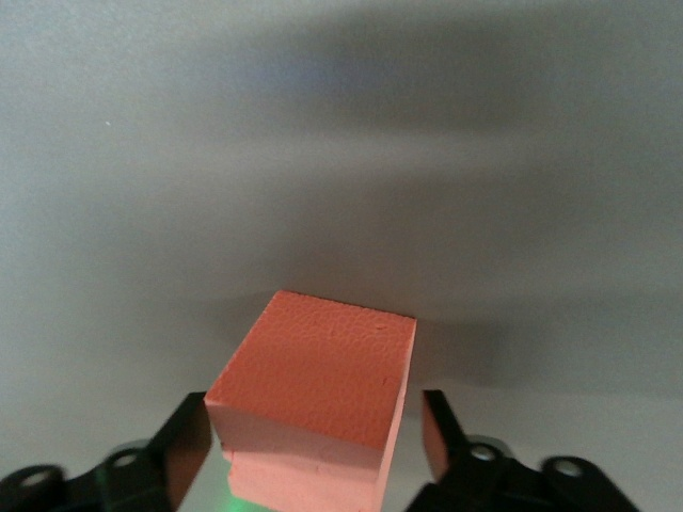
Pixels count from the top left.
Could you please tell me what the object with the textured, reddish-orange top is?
A foam-like block
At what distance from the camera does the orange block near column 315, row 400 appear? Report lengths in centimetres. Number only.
12.5
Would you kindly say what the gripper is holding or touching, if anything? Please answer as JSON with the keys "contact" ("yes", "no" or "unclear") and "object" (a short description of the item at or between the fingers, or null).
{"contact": "unclear", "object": "orange block"}
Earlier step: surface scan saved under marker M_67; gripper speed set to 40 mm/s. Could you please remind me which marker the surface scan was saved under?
The surface scan was saved under marker M_67.
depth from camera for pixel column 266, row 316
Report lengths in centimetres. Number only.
16.1
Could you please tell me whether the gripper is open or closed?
It is open
